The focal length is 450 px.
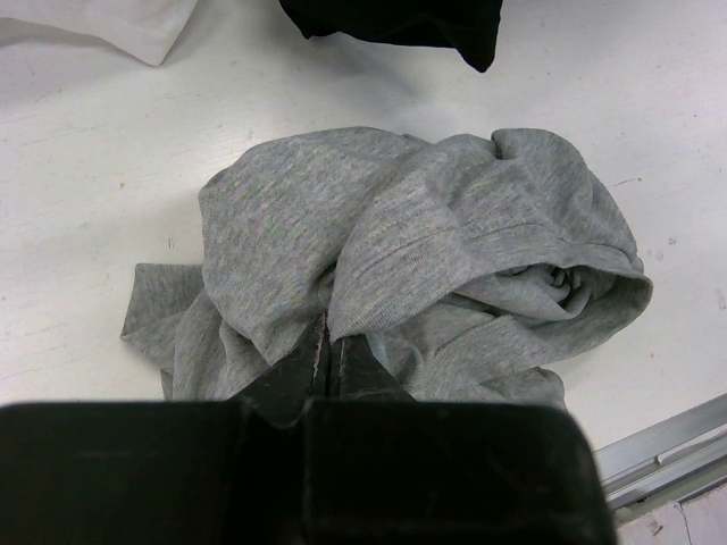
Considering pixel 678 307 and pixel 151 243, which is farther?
pixel 678 307

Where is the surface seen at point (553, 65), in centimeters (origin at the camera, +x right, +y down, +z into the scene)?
(14.3, -15.2, 31.7)

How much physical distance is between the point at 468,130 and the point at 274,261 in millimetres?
198

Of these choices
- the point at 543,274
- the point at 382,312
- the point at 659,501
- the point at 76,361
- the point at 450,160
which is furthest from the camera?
the point at 659,501

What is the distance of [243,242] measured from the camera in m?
0.165

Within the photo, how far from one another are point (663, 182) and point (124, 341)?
36.6 cm

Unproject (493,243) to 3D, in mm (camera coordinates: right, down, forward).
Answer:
(53, -13, 172)

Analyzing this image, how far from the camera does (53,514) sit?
30 mm

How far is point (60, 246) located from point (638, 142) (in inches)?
15.18

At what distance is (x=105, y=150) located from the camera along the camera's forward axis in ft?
0.867

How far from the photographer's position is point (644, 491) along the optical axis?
0.276m

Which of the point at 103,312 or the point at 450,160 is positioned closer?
the point at 450,160

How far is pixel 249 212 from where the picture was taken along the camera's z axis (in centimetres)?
16.5

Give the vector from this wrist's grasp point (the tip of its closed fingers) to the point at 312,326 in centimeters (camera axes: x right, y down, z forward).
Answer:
(-0.7, -0.2, -1.7)

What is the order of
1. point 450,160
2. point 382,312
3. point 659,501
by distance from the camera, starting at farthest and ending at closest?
1. point 659,501
2. point 450,160
3. point 382,312

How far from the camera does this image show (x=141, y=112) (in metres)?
0.271

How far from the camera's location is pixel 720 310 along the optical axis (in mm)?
303

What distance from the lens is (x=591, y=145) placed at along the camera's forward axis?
311 mm

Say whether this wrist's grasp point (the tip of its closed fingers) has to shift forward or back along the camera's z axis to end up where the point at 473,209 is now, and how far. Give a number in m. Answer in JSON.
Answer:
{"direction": "forward", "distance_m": 0.026}

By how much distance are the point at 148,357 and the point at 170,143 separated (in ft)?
0.423

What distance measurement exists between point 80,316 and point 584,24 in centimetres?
39.4

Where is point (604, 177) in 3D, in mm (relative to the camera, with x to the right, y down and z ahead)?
(174, -69, 308)

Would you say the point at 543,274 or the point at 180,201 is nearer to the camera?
the point at 543,274

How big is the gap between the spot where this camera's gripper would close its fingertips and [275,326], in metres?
0.026

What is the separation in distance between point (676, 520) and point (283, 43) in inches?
15.40

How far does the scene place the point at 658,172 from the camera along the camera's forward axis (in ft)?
1.032

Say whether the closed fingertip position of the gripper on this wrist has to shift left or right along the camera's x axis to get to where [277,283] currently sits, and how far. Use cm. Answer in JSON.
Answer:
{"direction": "left", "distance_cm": 2.2}
